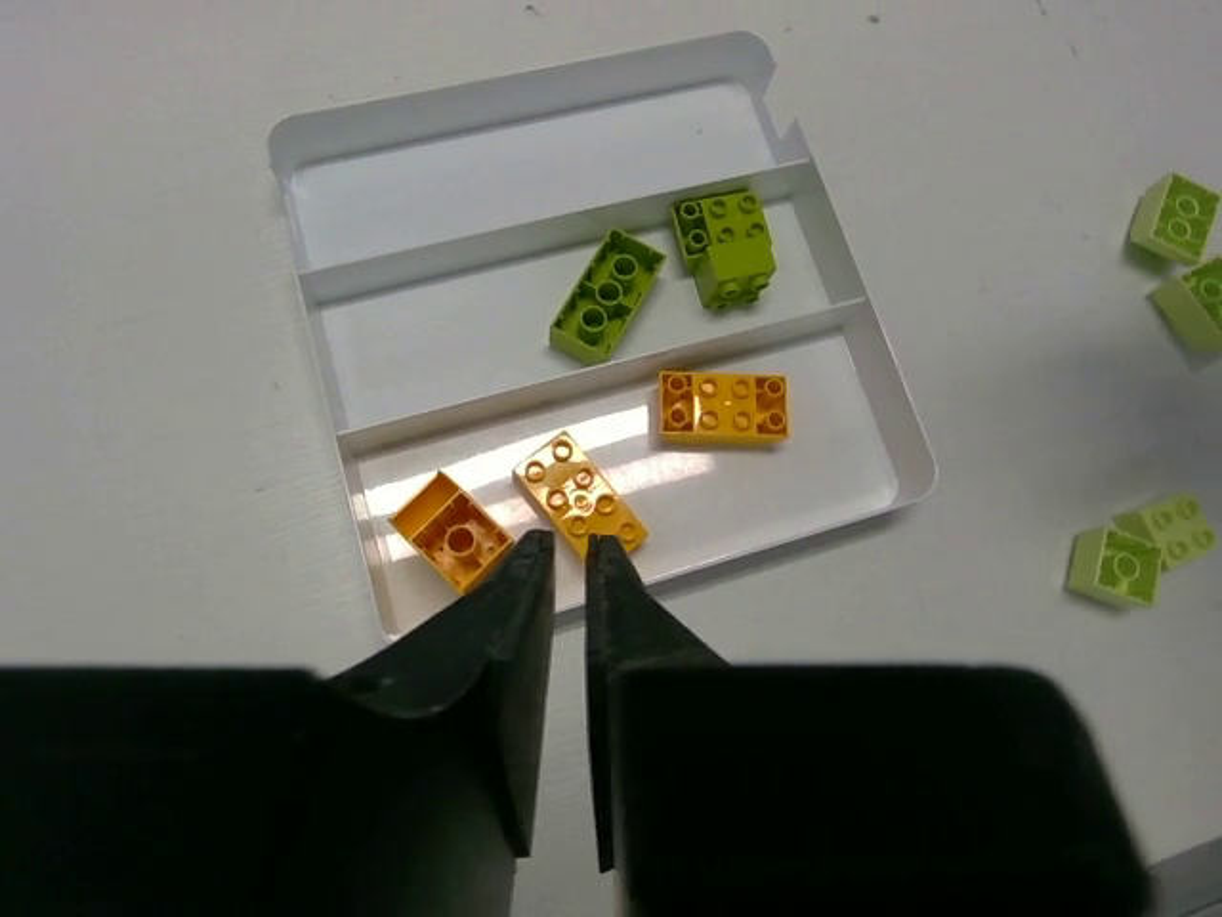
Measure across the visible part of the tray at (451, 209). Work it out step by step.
True size ≈ 27.1 cm
Edges: (321, 382), (855, 266)
Size in pixels = √((855 − 321)² + (382 − 266)²) = 546 px
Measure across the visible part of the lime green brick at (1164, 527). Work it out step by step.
True size ≈ 3.2 cm
Edges: (1156, 504), (1178, 566)
Size in pixels = √((1178 − 1156)² + (566 − 504)²) = 66 px
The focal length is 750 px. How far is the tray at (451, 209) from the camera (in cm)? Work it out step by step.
Distance from the camera = focal length × true size ÷ size in pixels = 750 × 27.1 ÷ 546 = 37.2 cm
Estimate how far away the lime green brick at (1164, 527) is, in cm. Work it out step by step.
Distance from the camera = focal length × true size ÷ size in pixels = 750 × 3.2 ÷ 66 = 36.4 cm
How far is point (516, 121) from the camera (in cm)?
40.8
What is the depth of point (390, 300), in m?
0.378
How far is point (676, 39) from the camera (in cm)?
43.1
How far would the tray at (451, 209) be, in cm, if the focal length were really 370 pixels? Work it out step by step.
Distance from the camera = focal length × true size ÷ size in pixels = 370 × 27.1 ÷ 546 = 18.4 cm
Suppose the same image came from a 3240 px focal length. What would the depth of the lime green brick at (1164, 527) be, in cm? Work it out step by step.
Distance from the camera = focal length × true size ÷ size in pixels = 3240 × 3.2 ÷ 66 = 157.1 cm
